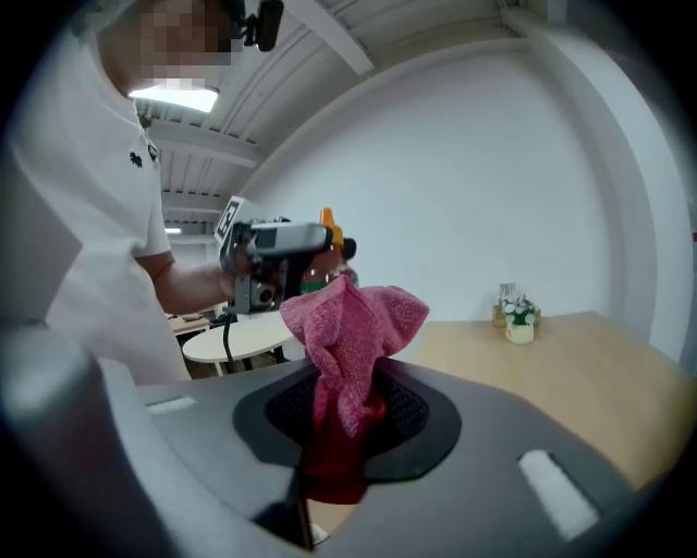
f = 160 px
How far apart are pixel [406, 255] and pixel [198, 322] in real space, point to point? Answer in mm. -> ~2258 mm
Pixel [222, 238] or pixel [471, 238], which one's closer? -> Pixel [222, 238]
Please estimate how far pixel [381, 196] lies from pixel [471, 238]. Answer in mm. -> ~597 mm
Does pixel [198, 322] lie farther from the camera than pixel [233, 265]? (yes/no) -> Yes
How far does pixel [406, 255] lie from the point of view of this shot? Answer in mm. -> ~953 mm
Which has the larger depth value, pixel [459, 291] or pixel [381, 196]? -> Pixel [381, 196]
